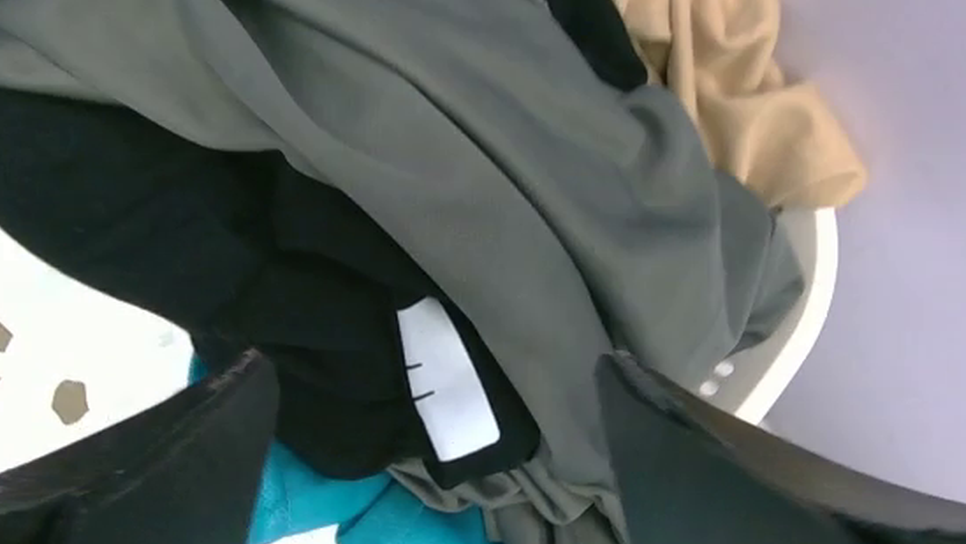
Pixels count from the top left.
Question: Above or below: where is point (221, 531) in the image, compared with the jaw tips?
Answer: below

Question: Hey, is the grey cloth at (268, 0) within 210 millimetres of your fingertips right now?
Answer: yes

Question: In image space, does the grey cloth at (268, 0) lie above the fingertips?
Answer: yes

